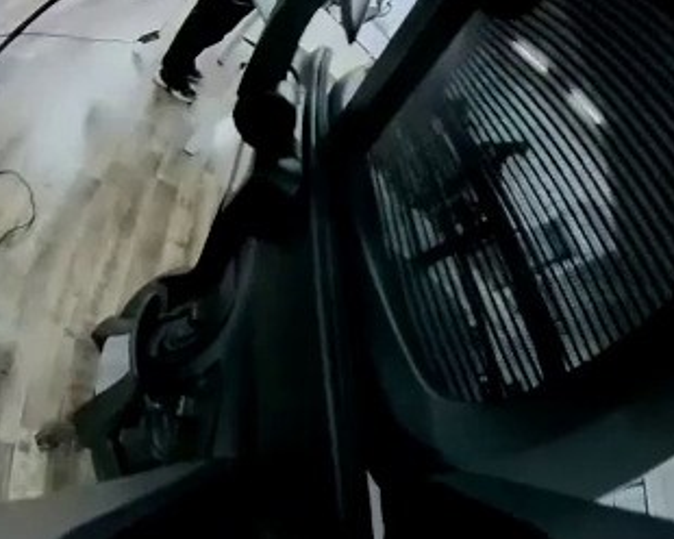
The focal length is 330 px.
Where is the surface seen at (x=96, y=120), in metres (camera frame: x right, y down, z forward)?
(-1.032, -0.683, 1.179)

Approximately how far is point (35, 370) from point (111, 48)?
69.64 inches

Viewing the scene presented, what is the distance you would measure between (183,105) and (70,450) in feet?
5.718

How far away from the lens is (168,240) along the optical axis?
1189mm

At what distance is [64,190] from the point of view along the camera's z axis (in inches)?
37.27

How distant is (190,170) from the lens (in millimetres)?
1454

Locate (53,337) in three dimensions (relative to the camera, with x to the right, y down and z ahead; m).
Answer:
(-0.812, 0.181, 0.734)

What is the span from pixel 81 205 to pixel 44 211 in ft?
0.449

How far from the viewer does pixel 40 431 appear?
600mm

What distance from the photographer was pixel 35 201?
0.852m

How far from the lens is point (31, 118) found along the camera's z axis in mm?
944

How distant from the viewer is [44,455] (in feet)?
1.900

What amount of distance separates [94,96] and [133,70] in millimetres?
385

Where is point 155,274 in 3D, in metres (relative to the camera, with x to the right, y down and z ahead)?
(-0.650, 0.010, 1.077)

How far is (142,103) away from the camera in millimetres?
1428

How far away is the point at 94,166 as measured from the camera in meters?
1.083

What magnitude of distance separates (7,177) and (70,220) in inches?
11.30

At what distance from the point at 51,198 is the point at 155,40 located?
151.4cm
